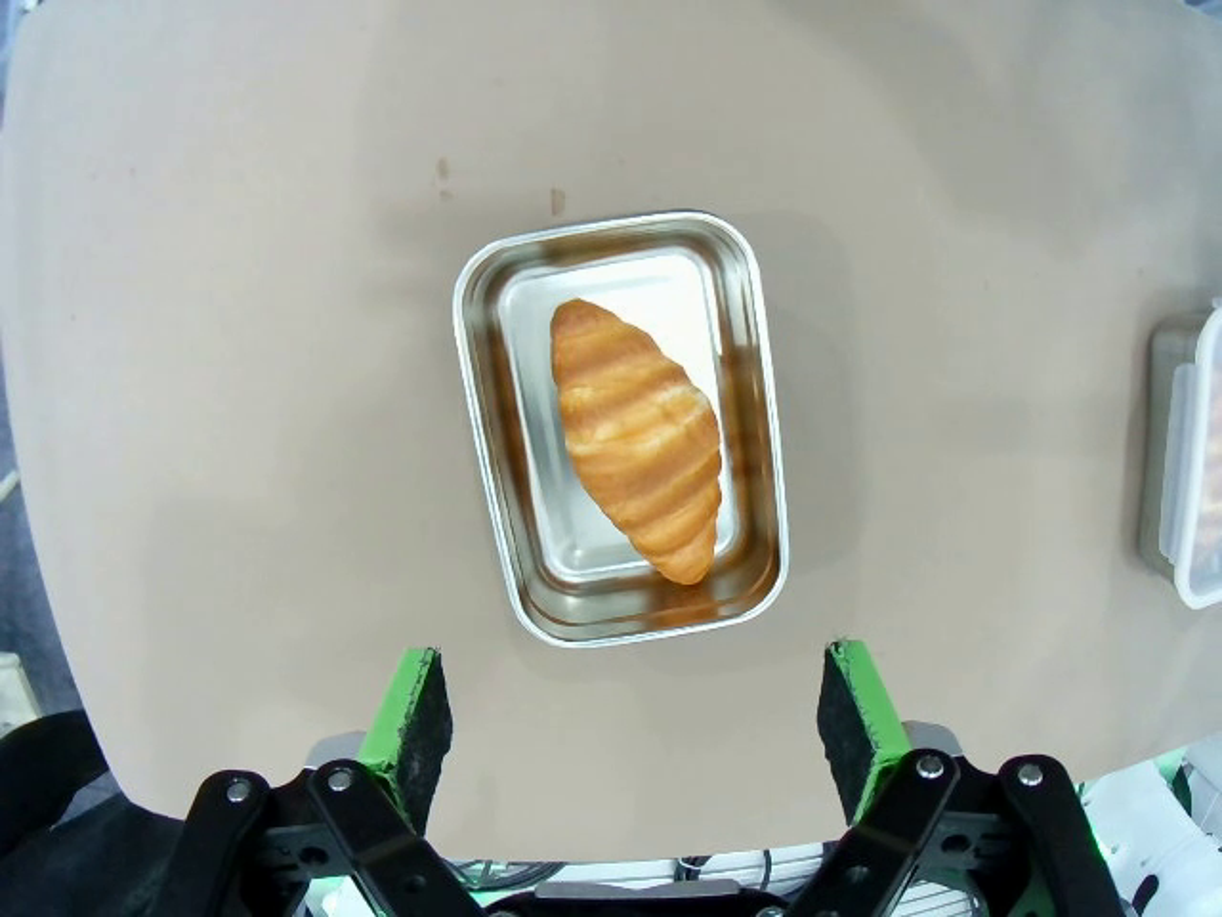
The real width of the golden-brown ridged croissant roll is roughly 6.7 centimeters.
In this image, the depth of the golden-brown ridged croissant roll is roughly 29.7 centimeters.
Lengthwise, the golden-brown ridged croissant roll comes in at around 12.8 centimeters.
